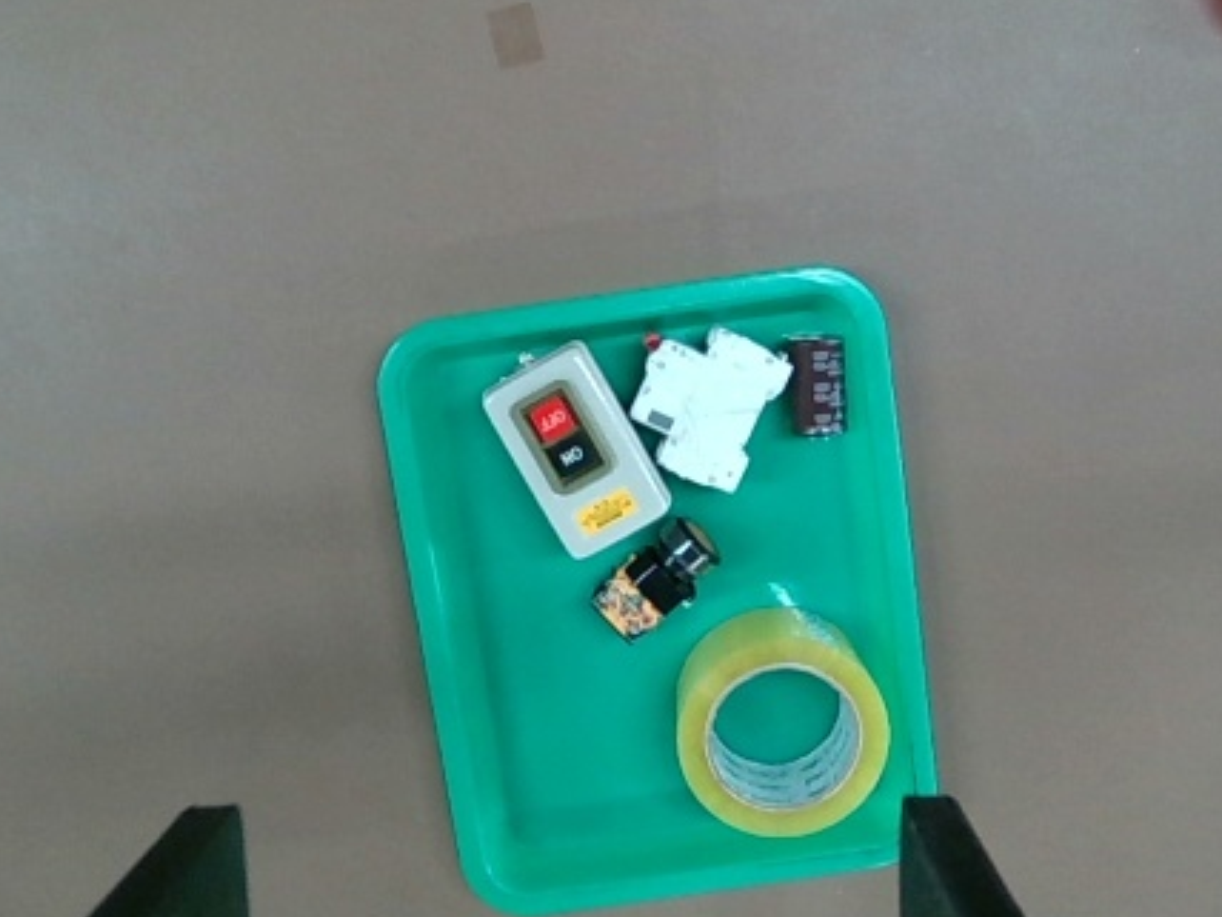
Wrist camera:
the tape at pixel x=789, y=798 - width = 110 mm
